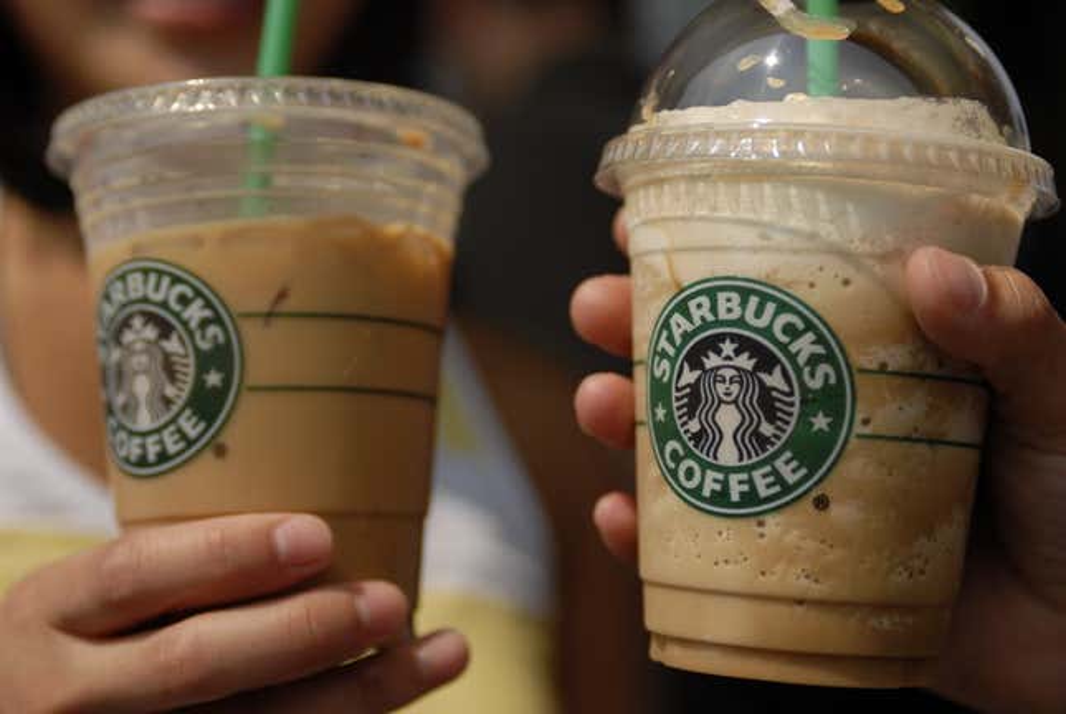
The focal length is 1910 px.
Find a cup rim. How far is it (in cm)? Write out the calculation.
Position in the image: (813, 156)
Endpoints: (605, 146), (1051, 169)
Size in the image = √((1051 − 605)² + (169 − 146)²) = 447 px
Physical size ≈ 9.6 cm
Distance from the camera = focal length × physical size ÷ size in the image = 1910 × 9.6 ÷ 447 = 41.0 cm
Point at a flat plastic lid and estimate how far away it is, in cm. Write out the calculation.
Position in the image: (280, 101)
Endpoints: (61, 114), (478, 124)
Size in the image = √((478 − 61)² + (124 − 114)²) = 417 px
Physical size ≈ 10.0 cm
Distance from the camera = focal length × physical size ÷ size in the image = 1910 × 10.0 ÷ 417 = 45.8 cm
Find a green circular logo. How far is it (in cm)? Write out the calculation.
Position in the image: (746, 397)
Endpoints: (731, 278), (761, 513)
Size in the image = √((761 − 731)² + (513 − 278)²) = 237 px
Physical size ≈ 5.1 cm
Distance from the camera = focal length × physical size ÷ size in the image = 1910 × 5.1 ÷ 237 = 41.1 cm
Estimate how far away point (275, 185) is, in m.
0.456
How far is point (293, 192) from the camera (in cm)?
45.6
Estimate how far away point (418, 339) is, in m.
0.468
